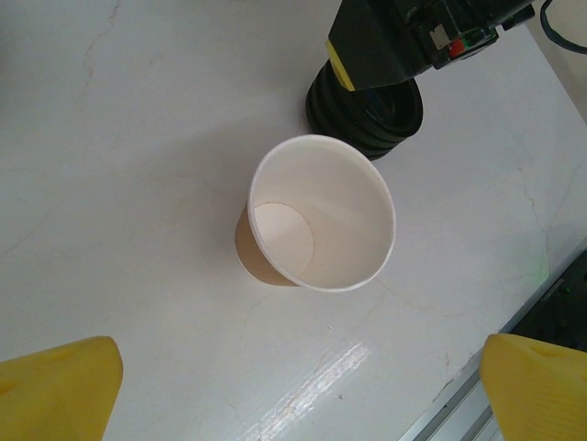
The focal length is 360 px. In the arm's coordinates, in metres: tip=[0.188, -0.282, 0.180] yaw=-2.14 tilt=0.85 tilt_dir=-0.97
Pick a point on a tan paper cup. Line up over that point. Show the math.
Tan paper cup: at (316, 216)
Going straight down, the gripper lands at: (200, 344)
Error right in the picture ≈ 0.077 m
Error up in the picture ≈ 0.092 m
Picture right, in the arm's axes = (cos(yaw), sin(yaw)) = (cos(-2.14), sin(-2.14)) = (-0.539, -0.842)
Picture up, in the arm's axes = (-sin(yaw), cos(yaw)) = (0.842, -0.539)
Move = error right × picture right + error up × picture up = 0.077 × (-0.539, -0.842) + 0.092 × (0.842, -0.539) = (0.036, -0.114) m
New position = tip + move = (0.188, -0.282) + (0.036, -0.114) = (0.224, -0.396) m
Length of the move = √(0.036² + (-0.114)²) = 0.120 m
Lined up already (within 0.02 m)? 0.120 ≥ 0.02, so no
